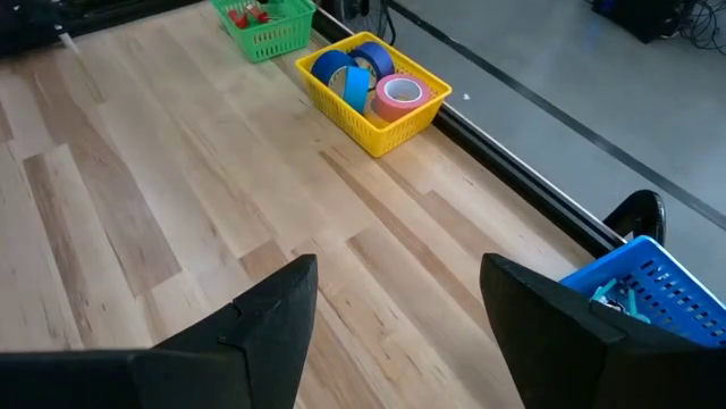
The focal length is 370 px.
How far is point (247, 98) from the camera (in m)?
0.469
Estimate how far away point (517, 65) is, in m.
2.039
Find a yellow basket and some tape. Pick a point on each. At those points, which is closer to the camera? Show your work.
Yellow basket: pixel (379, 140), depth: about 38.0 cm
Tape: pixel (402, 90), depth: about 41.8 cm
Depths: 38.0 < 41.8
Closer: yellow basket
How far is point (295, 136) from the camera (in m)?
0.432
